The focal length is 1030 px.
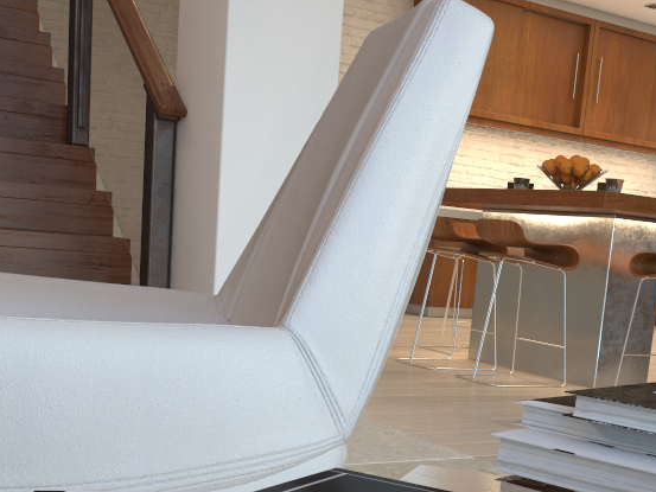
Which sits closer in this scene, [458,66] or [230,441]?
[230,441]

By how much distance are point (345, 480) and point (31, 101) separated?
4.89m

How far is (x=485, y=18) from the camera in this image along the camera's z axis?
155cm

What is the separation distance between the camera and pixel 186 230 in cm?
400

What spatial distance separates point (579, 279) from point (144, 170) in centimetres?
221

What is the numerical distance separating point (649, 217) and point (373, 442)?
2.39 m

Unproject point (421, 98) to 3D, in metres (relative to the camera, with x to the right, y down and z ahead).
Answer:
(0.13, -0.20, 1.49)

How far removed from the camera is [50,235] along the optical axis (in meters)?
4.33

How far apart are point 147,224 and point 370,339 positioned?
109 inches

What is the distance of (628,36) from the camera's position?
9934mm

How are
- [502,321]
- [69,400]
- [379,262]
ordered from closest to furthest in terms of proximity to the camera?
[69,400], [379,262], [502,321]

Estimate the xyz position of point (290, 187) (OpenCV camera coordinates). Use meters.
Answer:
(-0.06, -0.10, 1.86)

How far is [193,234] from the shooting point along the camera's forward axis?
155 inches

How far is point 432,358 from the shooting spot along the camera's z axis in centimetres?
566

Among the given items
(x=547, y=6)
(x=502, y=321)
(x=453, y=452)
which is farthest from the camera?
(x=547, y=6)

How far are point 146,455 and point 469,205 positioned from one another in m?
4.57

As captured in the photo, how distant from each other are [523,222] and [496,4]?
162 inches

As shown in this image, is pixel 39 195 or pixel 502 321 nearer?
pixel 39 195

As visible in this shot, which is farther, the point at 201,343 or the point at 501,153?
the point at 501,153

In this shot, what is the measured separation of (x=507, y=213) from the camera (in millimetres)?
5638

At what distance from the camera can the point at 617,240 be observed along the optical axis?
4957 millimetres

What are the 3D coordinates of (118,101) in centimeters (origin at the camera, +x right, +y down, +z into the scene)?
(-86, -58, 453)

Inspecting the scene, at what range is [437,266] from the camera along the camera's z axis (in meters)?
8.78
